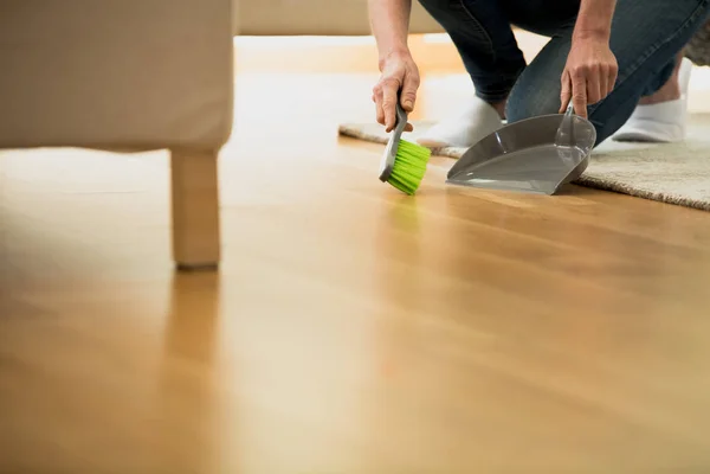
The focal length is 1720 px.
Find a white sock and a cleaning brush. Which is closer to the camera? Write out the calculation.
White sock: pixel (463, 127), depth ≈ 299.4 cm
Cleaning brush: pixel (404, 159), depth ≈ 256.7 cm
Comparison: 256.7 < 299.4
Closer to the camera: cleaning brush
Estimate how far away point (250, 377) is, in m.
1.741
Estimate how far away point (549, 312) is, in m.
1.930
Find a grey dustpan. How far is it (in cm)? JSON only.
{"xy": [528, 157], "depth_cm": 265.9}
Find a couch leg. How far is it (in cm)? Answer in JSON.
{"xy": [195, 210], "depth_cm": 206.4}
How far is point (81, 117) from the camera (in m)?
1.992
